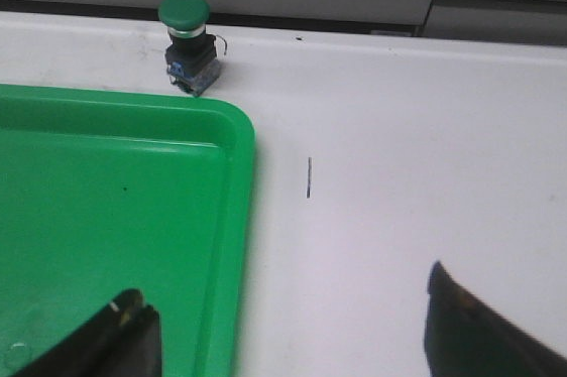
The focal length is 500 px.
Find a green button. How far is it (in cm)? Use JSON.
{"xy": [183, 10], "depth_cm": 36.9}
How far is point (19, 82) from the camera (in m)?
0.42
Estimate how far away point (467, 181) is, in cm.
38.6
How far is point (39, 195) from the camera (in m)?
0.36
